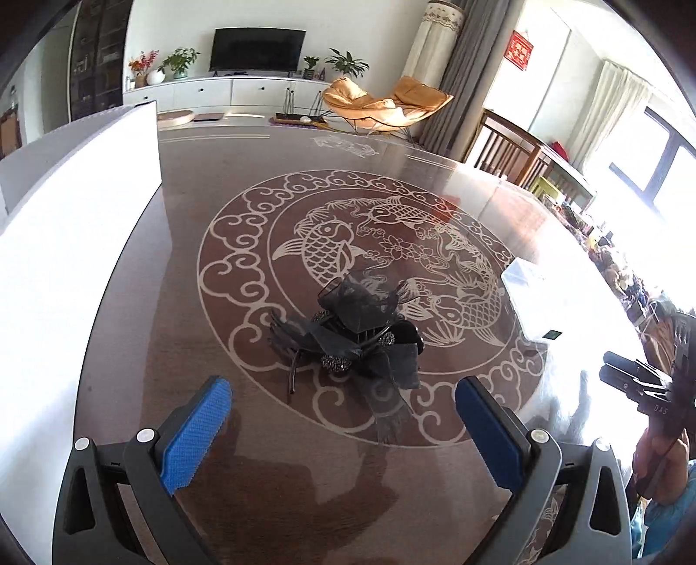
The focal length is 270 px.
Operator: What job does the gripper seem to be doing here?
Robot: Probably reaching to pick up the black hair accessory
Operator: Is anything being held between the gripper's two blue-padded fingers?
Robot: No, the fingers are apart and nothing is held between them.
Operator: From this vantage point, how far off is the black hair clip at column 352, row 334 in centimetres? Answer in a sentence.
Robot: From the lens, the black hair clip at column 352, row 334 is about 14.5 centimetres away.
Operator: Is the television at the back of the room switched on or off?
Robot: The television looks switched off, as its screen is dark.
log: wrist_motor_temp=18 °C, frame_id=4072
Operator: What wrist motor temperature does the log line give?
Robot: The log line gives a wrist motor temperature of 18 °C.
